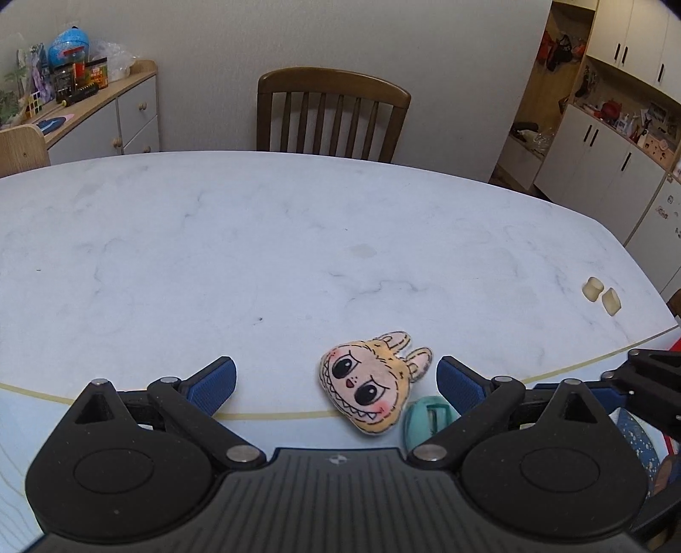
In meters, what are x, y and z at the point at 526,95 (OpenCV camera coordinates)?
(1.745, -1.728, 2.172)

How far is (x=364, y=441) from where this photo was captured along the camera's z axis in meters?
0.154

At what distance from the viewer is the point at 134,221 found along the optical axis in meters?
0.240

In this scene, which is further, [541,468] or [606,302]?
[606,302]

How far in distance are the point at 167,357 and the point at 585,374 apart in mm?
321

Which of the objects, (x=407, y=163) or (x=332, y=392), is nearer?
(x=332, y=392)

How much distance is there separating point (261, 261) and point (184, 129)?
2.972 feet

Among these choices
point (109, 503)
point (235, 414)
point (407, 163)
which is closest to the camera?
point (109, 503)

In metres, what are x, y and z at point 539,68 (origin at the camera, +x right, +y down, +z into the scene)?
(1.830, -1.944, 1.946)

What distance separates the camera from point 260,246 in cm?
24.3

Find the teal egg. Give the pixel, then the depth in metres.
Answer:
[425, 423], 0.146 metres

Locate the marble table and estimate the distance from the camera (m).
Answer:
[255,238], 0.250 m

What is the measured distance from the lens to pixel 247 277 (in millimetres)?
219

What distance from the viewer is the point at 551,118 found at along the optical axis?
2.059 m

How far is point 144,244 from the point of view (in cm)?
22.4

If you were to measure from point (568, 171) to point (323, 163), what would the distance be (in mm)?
2378

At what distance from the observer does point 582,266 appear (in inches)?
12.98

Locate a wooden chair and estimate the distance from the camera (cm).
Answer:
(335, 80), 79.0 cm

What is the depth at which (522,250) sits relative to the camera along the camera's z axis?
0.315 meters

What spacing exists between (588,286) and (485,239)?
14.2cm
